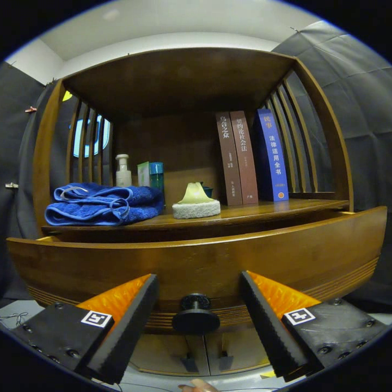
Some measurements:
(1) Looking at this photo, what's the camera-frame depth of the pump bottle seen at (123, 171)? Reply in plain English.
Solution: The picture puts the pump bottle seen at (123, 171) at a depth of 45.9 cm.
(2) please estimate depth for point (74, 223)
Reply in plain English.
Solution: Relative to the camera, point (74, 223) sits at a depth of 21.8 cm.
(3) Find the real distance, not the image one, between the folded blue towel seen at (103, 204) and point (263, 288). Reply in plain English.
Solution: The distance from the folded blue towel seen at (103, 204) to point (263, 288) is 22.7 cm.
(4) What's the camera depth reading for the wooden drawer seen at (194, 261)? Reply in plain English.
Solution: The wooden drawer seen at (194, 261) appears at a camera distance of 13.9 cm.
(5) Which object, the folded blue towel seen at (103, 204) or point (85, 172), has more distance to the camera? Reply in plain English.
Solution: Comparing the folded blue towel seen at (103, 204) with point (85, 172), the object at greater depth is point (85, 172).
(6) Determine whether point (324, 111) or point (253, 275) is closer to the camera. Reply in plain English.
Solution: Looking at point (324, 111) and point (253, 275), the camera sits closer to point (253, 275).
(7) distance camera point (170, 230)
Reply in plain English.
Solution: From the lens, point (170, 230) is about 21.9 cm away.
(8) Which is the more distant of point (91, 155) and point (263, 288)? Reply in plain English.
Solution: Between point (91, 155) and point (263, 288), the one lying at greater depth is point (91, 155).
